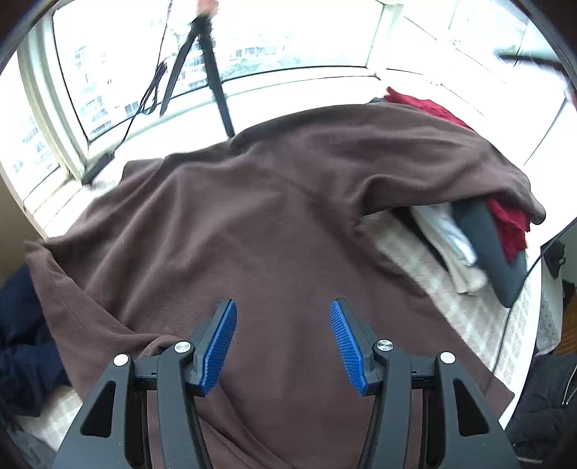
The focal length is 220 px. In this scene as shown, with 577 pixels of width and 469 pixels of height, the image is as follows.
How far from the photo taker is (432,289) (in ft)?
0.629

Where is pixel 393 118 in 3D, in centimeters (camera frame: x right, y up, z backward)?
(12.0, 13.6, -19.5)

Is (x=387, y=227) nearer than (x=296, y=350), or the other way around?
(x=296, y=350)

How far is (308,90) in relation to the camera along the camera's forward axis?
0.375 m

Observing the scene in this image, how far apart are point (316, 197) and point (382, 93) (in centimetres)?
46.7

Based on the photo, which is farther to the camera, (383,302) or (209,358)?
(383,302)

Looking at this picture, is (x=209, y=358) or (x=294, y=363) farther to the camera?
(x=294, y=363)

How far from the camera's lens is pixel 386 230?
0.714 feet

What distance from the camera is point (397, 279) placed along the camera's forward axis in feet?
0.625

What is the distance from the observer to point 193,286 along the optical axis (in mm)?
173

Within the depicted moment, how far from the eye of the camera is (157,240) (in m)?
0.189

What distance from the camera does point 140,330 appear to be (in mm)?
152

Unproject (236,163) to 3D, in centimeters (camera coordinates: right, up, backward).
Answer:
(-5.1, 8.5, -22.6)

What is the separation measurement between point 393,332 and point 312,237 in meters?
0.114

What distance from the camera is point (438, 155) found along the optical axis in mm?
169

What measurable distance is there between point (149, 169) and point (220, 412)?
26.3cm

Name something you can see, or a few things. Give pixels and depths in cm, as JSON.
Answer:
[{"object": "checked bedcover", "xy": [451, 303], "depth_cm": 18.6}, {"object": "brown garment", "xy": [224, 231], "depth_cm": 19.1}]

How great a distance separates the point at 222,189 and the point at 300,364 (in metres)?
0.175
